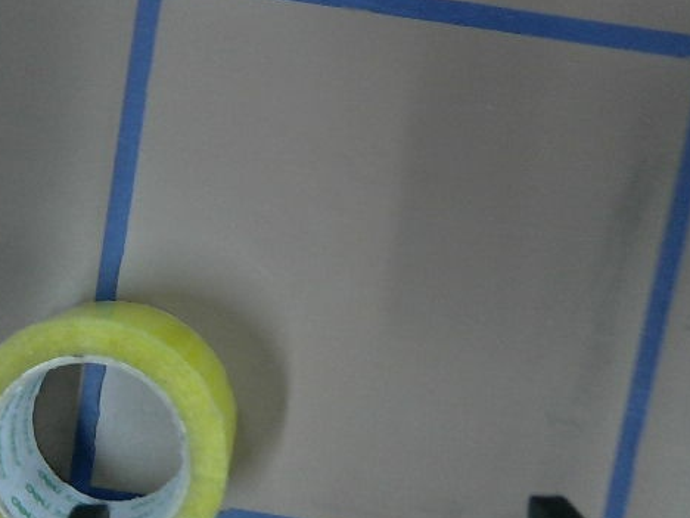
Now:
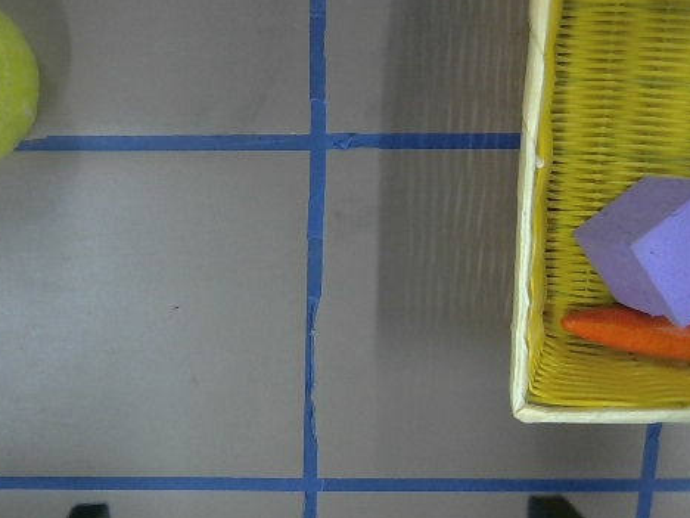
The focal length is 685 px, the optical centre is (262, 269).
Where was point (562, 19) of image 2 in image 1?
out of view
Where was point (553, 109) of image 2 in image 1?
out of view
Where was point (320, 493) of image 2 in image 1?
out of view
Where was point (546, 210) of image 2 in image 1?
out of view
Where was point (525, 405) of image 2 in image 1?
out of view
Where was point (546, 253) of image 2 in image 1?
out of view
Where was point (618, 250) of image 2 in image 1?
out of view
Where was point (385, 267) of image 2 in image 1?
out of view
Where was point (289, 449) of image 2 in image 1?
out of view
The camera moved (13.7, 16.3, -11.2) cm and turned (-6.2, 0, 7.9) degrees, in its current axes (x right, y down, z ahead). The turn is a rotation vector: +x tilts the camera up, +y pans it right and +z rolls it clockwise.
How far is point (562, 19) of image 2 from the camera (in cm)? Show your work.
Same point in image 1: out of view, so can't triangulate
Depth by eye ≈ 41.2 cm
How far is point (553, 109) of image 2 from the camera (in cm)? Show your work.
Same point in image 1: out of view, so can't triangulate
Depth by eye ≈ 42.1 cm
